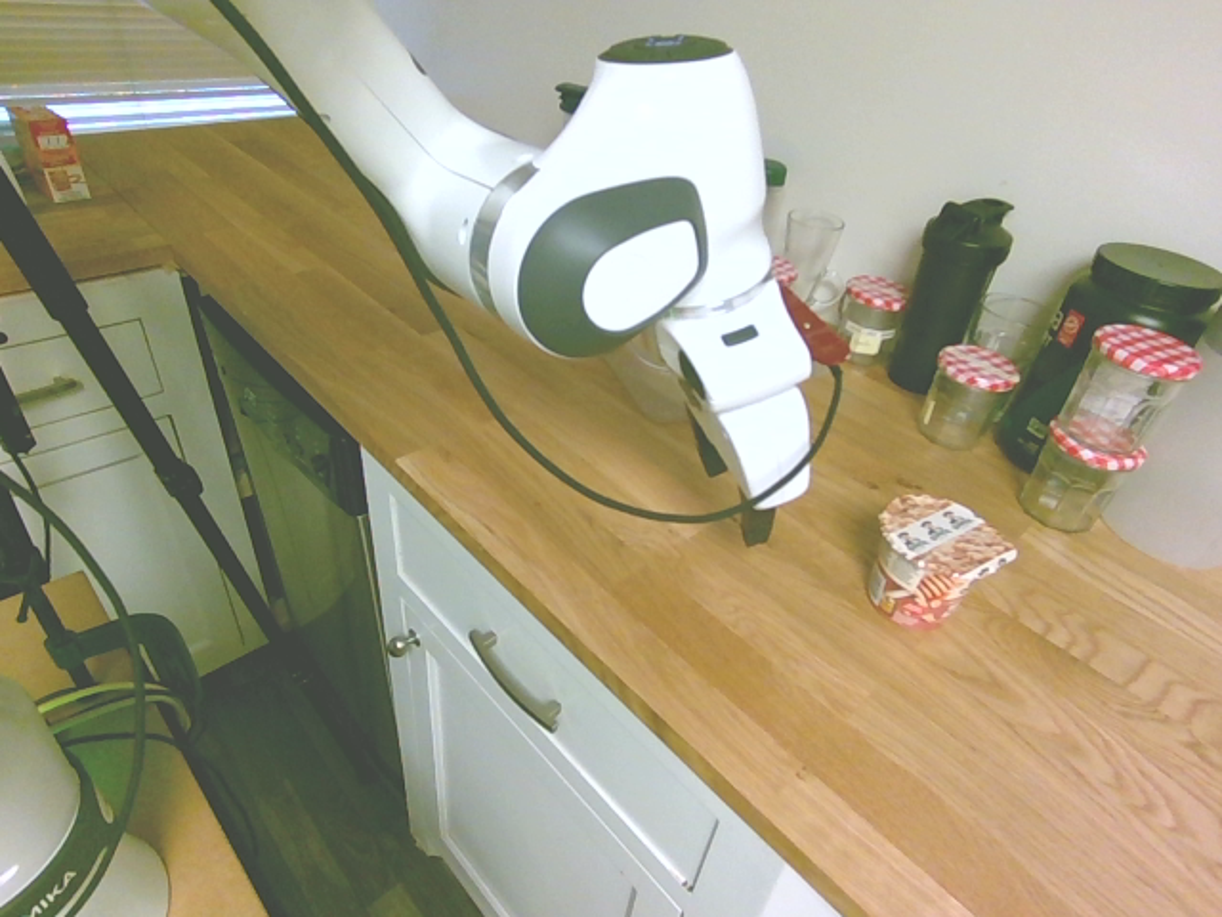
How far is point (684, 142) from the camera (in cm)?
36.3
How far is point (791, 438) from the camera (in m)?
0.44
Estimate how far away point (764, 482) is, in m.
0.45
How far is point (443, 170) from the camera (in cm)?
40.5
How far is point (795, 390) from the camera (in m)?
0.43
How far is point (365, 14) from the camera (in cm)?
34.6
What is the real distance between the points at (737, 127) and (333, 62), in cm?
19.4
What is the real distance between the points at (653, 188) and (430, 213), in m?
0.13
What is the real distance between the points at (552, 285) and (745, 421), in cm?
14.6
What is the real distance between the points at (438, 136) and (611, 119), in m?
0.10
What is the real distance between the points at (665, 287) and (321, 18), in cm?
19.1
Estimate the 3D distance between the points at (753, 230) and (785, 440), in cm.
12.0
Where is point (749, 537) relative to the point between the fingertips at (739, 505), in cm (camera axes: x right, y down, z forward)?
-0.1, 2.1, -4.7
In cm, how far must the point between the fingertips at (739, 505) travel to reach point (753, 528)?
6.0
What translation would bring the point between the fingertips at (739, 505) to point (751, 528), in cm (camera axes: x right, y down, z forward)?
-0.2, 1.3, -5.9
